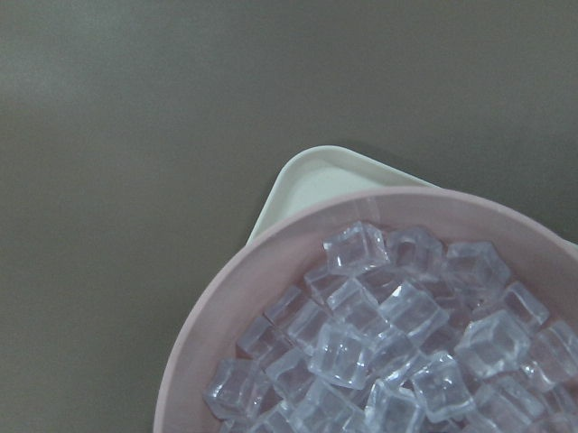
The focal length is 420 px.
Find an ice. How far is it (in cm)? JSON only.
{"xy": [492, 346], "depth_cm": 19.8}
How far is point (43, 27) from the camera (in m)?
0.30
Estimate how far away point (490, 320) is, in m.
0.20
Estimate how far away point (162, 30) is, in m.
0.30
